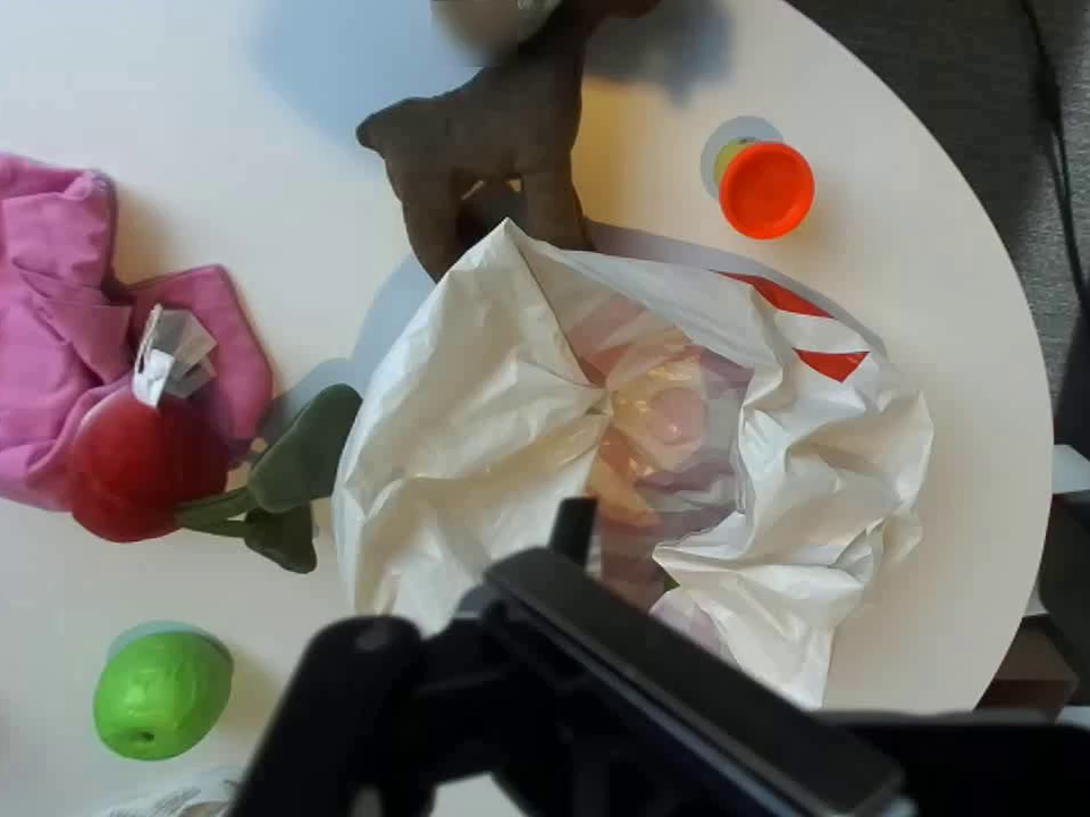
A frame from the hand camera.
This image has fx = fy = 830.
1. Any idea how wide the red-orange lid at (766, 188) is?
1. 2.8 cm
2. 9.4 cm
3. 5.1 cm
3. 5.1 cm
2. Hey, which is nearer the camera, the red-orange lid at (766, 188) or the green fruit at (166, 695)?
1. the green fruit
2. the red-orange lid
2. the red-orange lid
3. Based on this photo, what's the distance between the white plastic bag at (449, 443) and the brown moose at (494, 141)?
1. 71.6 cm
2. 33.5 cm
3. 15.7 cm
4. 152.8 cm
3. 15.7 cm
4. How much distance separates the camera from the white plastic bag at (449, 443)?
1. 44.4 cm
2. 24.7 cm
1. 44.4 cm
